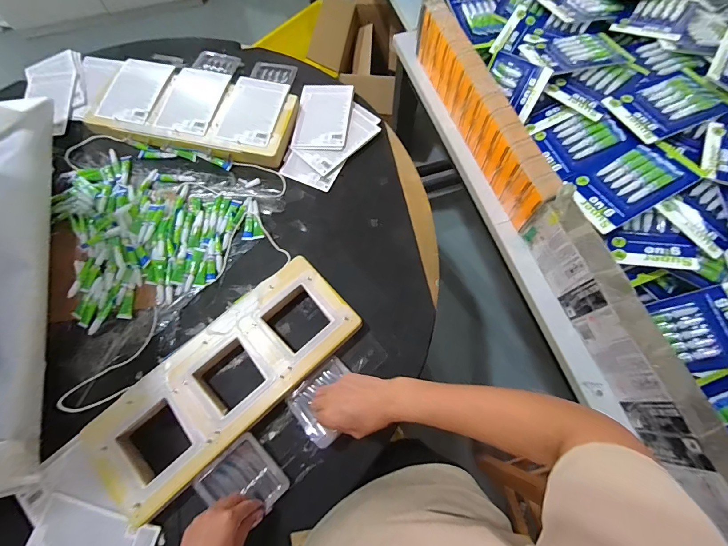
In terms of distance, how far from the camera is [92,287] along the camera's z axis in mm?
608

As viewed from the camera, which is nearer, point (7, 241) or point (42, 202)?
point (7, 241)

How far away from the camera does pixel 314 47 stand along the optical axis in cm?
139.0

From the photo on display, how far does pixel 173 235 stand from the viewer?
2.101 ft

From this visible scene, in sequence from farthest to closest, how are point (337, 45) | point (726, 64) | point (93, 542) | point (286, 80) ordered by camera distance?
point (337, 45) → point (286, 80) → point (726, 64) → point (93, 542)

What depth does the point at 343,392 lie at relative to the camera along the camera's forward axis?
44.3cm

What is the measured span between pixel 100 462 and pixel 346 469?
35.6cm

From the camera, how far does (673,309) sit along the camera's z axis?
1.776 feet

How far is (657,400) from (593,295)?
0.161 m

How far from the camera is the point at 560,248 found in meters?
0.568

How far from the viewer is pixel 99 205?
2.158ft

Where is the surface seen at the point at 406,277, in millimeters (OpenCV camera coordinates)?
(78, 9, 638)

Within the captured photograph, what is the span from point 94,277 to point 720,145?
3.494 ft

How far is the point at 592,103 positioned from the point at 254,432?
79.1 centimetres

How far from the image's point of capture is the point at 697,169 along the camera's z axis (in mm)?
529

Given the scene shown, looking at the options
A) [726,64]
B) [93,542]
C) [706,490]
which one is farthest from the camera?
[726,64]

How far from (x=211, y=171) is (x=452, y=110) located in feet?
1.742

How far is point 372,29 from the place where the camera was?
57.38 inches

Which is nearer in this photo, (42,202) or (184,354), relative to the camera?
(184,354)

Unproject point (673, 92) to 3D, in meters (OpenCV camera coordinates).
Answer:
(0.520, -0.303, 0.576)

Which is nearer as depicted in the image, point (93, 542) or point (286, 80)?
point (93, 542)

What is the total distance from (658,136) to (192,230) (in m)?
0.822

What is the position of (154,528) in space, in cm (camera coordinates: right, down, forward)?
(-30.2, 36.9, 49.4)
